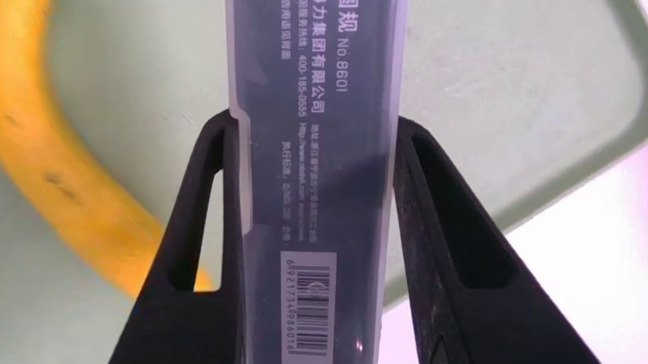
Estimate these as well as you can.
### From the camera's viewpoint, is the grey case @ column 317, row 98 closer in than the spot at column 628, row 225?
Yes

### At what distance from the camera does the spot at column 339, row 252 appear in cm? Round it. Write numbers in words.
Fifteen centimetres

### From where the camera is, is the spot at column 369, row 229 the more distant one compared to the spot at column 24, row 316?
No

### Give me the range from the camera to the spot at column 632, row 10. I need it in cm. Round it. Write numbers in words.
Twenty-nine centimetres

### Compute the depth of the spot at column 495, row 278 in camera coordinates. I need it in cm. Round it. Write numbers in words.
Eleven centimetres

